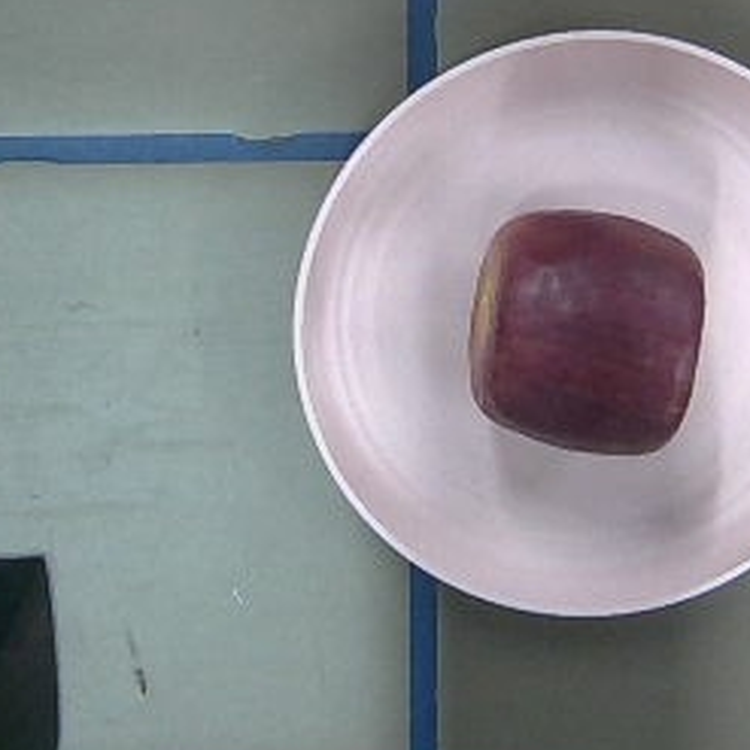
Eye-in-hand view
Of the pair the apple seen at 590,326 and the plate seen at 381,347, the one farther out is the plate.
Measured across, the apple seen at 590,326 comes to 69 millimetres.
